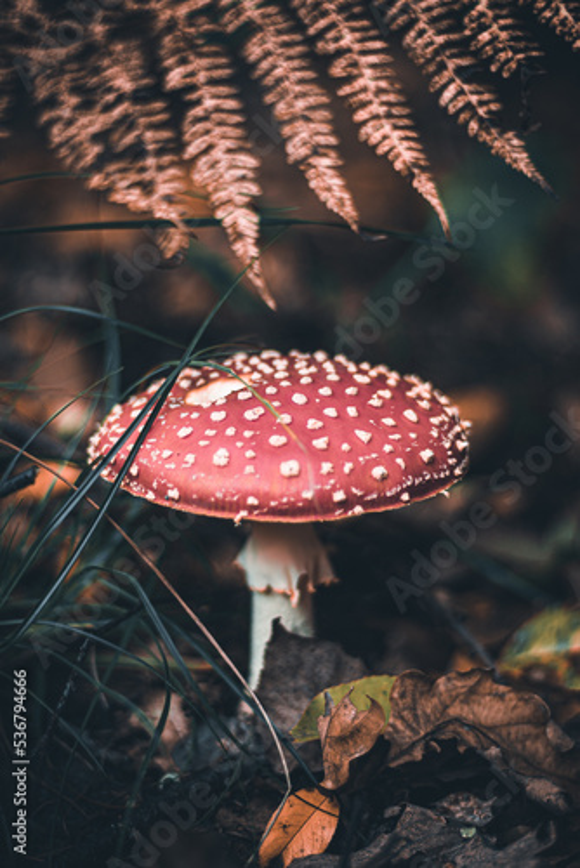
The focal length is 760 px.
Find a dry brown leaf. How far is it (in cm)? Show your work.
Position in the image: (348, 738)
Opposite edges: (323, 785), (370, 698)
Size in the image = sqrt((370 - 323)^2 + (785 - 698)^2) = 99 px
Real size ≈ 2.7 cm
Depth = focal length * real size / size in the image = 760 * 2.7 / 99 = 20.7 cm
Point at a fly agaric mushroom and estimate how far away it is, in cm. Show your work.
Position in the image: (287, 462)
Opposite edges: (103, 476), (464, 445)
Size in the image = sqrt((464 - 103)^2 + (476 - 445)^2) = 362 px
Real size ≈ 11.1 cm
Depth = focal length * real size / size in the image = 760 * 11.1 / 362 = 23.3 cm
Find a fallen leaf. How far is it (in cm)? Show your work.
Position in the image: (337, 693)
Opposite edges: (290, 729), (395, 679)
Size in the image = sqrt((395 - 290)^2 + (729 - 679)^2) = 116 px
Real size ≈ 3.5 cm
Depth = focal length * real size / size in the image = 760 * 3.5 / 116 = 22.9 cm
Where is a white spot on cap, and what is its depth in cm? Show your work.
Position in the image: (214, 391)
Opposite edges: (186, 400), (240, 382)
Size in the image = sqrt((240 - 186)^2 + (400 - 382)^2) = 57 px
Real size ≈ 1.9 cm
Depth = focal length * real size / size in the image = 760 * 1.9 / 57 = 25.3 cm
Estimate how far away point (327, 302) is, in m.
0.344
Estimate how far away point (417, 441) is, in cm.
23.7
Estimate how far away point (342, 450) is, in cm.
22.5
